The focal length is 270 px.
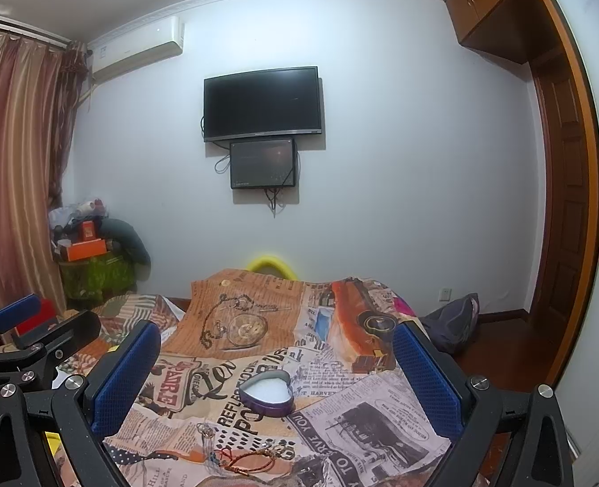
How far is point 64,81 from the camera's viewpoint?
1306 mm

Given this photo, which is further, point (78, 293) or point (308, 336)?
point (78, 293)

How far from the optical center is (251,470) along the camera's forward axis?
0.868 ft

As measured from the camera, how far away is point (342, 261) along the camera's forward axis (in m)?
1.69

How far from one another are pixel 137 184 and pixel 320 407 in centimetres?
187.1

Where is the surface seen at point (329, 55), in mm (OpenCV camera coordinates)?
(220, -1178, 1433)

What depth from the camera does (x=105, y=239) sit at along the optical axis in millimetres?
1441

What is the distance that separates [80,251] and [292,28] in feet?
6.44

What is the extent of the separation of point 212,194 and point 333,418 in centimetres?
153.9

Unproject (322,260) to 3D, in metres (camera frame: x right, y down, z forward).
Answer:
(0.145, 0.102, 1.699)

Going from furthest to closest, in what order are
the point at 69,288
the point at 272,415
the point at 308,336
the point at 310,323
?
the point at 69,288 > the point at 310,323 > the point at 308,336 > the point at 272,415

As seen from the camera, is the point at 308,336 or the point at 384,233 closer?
the point at 308,336

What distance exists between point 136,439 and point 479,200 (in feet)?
6.58

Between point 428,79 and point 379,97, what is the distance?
0.39 meters

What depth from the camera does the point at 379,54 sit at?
4.604 feet

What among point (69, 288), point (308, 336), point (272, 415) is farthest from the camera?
point (69, 288)

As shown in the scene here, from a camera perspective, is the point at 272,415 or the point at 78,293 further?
the point at 78,293

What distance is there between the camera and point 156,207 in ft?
5.59

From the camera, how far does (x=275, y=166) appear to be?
5.026 feet

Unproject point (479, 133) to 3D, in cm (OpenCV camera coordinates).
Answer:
(122.2, -72.3, 144.1)

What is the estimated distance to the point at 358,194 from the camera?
1.60 meters

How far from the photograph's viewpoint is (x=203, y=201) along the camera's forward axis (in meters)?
1.68

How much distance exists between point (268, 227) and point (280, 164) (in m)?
0.39
